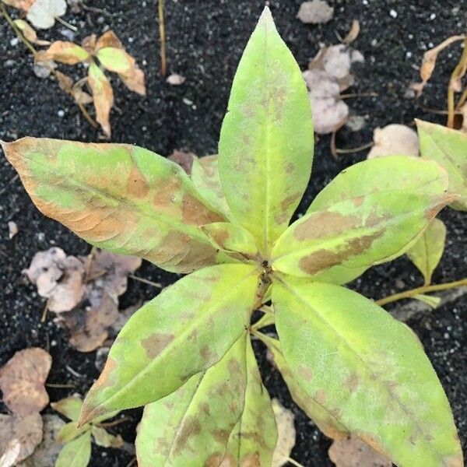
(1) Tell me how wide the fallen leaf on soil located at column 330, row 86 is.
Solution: 2.3 centimetres
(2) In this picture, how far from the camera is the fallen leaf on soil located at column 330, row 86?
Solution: 45.4 centimetres
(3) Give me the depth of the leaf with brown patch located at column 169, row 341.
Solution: 29.2 centimetres
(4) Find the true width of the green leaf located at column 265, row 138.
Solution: 3.2 centimetres
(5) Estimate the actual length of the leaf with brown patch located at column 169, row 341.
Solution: 7.6 centimetres
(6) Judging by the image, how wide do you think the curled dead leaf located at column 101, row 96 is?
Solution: 1.0 centimetres
